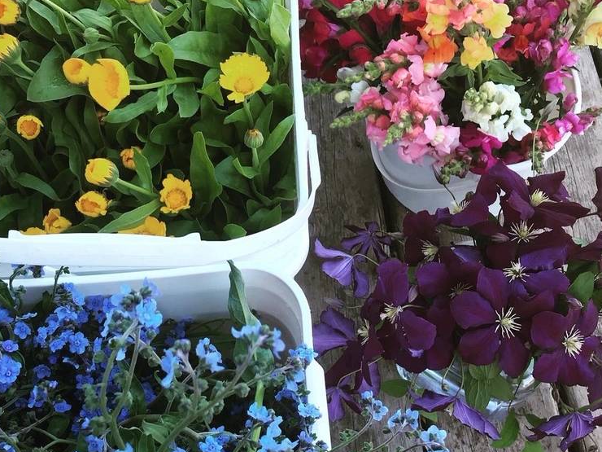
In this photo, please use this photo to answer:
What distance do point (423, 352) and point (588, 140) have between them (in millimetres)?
488

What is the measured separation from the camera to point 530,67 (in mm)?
699

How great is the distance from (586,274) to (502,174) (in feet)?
0.36

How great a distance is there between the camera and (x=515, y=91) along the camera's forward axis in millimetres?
658

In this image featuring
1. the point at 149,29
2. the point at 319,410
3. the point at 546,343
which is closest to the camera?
the point at 319,410

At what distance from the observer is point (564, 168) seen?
0.87 metres

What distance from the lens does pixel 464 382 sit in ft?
1.92

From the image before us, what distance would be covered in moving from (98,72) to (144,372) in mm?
262

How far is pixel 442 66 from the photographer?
61 centimetres

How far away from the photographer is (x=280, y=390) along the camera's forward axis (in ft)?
1.59

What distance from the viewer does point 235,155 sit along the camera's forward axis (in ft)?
2.04

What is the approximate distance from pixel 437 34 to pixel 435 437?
358 mm

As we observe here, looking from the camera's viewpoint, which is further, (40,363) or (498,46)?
(498,46)

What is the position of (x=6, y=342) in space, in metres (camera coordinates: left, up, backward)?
(0.20, -0.08, -0.45)

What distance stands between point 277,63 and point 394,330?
278mm

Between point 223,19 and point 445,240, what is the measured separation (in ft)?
1.28

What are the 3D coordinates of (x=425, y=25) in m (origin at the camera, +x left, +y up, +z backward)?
(-0.11, 0.18, -0.59)

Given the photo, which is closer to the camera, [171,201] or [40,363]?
[40,363]

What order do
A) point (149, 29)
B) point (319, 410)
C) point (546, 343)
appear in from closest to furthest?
point (319, 410) < point (546, 343) < point (149, 29)

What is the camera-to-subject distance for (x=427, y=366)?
21.9 inches

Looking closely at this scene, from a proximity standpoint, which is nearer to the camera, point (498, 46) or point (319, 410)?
point (319, 410)

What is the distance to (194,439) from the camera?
0.42 metres

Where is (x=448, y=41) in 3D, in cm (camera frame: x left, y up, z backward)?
(-14, 17, -60)
